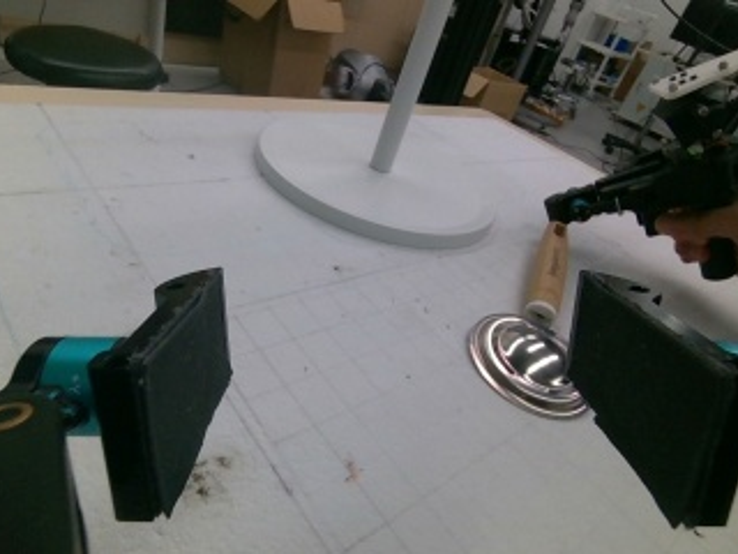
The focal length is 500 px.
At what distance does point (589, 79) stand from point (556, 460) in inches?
186.67

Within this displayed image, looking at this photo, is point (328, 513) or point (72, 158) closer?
point (328, 513)

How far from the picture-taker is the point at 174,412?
7.3 cm

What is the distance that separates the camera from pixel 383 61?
3119mm

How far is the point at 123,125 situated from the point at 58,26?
106.9cm

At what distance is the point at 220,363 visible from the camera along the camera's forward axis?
3.67 inches

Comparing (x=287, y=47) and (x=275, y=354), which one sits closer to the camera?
(x=275, y=354)

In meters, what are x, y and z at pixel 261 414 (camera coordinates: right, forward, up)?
(-0.045, 0.206, -0.057)

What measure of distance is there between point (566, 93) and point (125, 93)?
4.361m

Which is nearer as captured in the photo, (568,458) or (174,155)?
(568,458)

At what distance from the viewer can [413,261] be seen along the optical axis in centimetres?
34.3

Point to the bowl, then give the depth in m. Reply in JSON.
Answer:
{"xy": [524, 356], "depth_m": 0.292}

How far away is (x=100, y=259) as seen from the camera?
0.251 metres

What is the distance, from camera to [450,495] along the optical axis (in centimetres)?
20.3

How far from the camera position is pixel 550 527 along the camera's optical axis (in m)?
0.204

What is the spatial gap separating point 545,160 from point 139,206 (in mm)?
518

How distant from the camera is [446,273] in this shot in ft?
1.124

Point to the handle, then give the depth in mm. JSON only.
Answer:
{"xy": [550, 268], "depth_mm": 358}

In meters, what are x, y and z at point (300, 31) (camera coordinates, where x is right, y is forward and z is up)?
(-0.295, 2.137, 1.058)
